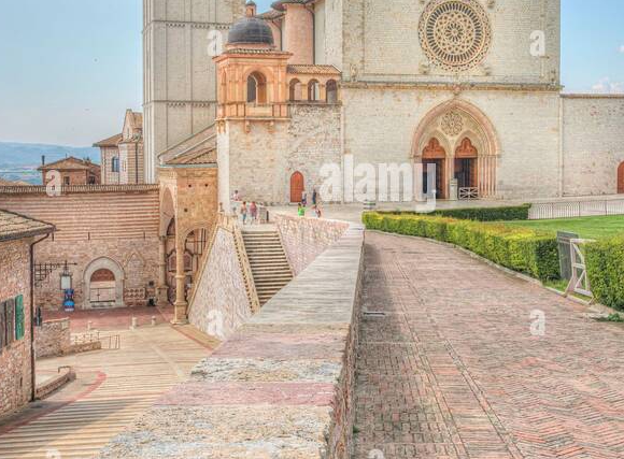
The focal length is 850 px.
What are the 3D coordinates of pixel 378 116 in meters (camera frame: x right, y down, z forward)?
(3.38, -5.71, 42.87)

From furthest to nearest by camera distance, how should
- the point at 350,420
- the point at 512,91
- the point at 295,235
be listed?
1. the point at 512,91
2. the point at 295,235
3. the point at 350,420

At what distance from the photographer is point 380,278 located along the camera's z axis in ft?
60.8

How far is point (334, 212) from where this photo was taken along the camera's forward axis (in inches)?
1556

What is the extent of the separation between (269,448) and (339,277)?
7720 millimetres

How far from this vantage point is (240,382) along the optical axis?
468 cm

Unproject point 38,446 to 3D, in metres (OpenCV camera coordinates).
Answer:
(-4.34, 3.47, 13.95)

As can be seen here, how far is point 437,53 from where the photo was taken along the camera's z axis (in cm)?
4355

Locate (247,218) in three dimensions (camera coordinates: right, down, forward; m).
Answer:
(-2.63, -0.46, 35.88)

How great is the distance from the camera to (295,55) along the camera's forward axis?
51916mm

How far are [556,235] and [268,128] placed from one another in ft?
80.8

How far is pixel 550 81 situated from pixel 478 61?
4.15 metres

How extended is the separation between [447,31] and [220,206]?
15039 mm

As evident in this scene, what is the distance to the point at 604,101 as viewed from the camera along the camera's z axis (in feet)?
149

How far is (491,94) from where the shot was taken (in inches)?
1731

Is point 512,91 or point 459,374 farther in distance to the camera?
point 512,91

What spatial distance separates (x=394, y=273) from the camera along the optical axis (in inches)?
769

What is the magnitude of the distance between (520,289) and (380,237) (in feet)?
45.5

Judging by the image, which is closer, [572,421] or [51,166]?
[572,421]

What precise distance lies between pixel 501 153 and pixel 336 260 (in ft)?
105

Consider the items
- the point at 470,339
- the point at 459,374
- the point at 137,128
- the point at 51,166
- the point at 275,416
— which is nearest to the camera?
the point at 275,416

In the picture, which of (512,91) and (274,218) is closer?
(274,218)

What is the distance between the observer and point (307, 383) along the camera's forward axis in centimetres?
462
